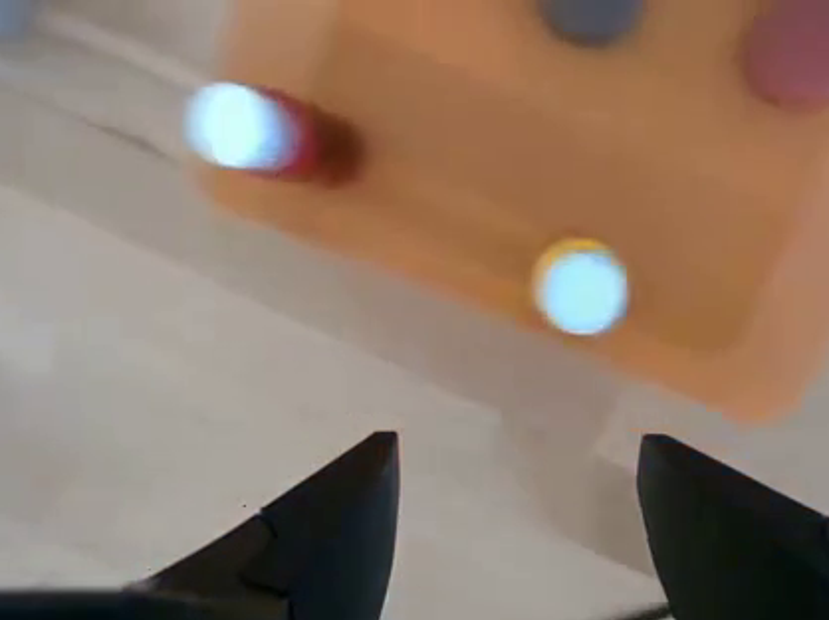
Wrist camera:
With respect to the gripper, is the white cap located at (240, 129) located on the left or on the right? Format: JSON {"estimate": "left"}
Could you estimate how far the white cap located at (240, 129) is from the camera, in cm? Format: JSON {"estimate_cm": 21.2}
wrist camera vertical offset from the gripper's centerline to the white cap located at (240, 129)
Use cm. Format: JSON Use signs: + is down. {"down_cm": -5.0}
